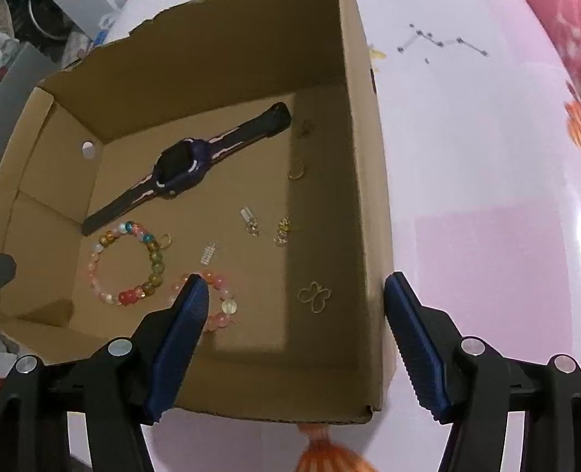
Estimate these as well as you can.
Operator: Which of the two, pixel (577, 292) or pixel (24, 93), is further from the camera?
Robot: pixel (24, 93)
Operator: Estimate how far from the lens pixel (100, 232) is. [centimetres] Digits only.
Robot: 28.5
Operator: Checking: how far is pixel (164, 335) from my camera right now (centimetres)? Digits only.
Robot: 8.5
